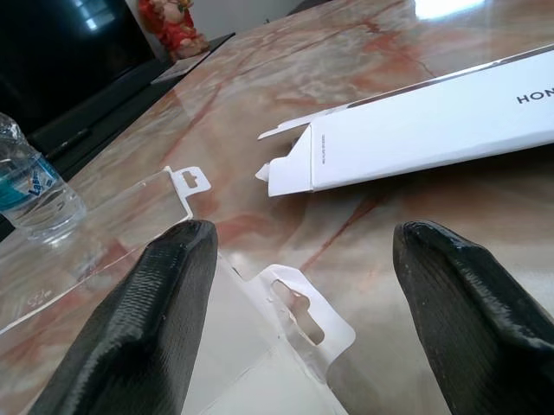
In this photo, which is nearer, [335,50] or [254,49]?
[335,50]

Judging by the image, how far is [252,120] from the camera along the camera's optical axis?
1.176ft

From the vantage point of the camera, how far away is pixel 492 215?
0.519 ft

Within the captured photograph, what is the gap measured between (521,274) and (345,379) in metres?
0.079

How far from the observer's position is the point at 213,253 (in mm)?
106

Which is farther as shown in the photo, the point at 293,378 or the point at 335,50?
the point at 335,50

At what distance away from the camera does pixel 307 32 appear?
57.8 centimetres

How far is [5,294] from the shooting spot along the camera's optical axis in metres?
0.261

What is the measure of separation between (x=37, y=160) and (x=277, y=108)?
22.0 cm

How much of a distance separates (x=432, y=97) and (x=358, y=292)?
0.118 m

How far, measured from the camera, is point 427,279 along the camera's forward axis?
0.268ft

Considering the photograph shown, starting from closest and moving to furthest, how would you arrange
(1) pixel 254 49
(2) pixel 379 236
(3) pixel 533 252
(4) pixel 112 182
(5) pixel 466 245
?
(5) pixel 466 245, (3) pixel 533 252, (2) pixel 379 236, (4) pixel 112 182, (1) pixel 254 49

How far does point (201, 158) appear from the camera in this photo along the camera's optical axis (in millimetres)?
331

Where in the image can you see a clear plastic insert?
[286,322]

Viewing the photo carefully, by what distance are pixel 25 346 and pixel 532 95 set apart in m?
0.306

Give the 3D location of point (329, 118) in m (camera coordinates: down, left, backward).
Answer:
(-0.054, -0.032, -0.218)

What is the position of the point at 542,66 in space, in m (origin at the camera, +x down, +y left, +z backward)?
(-0.069, -0.131, -0.170)

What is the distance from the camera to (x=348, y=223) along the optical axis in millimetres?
189
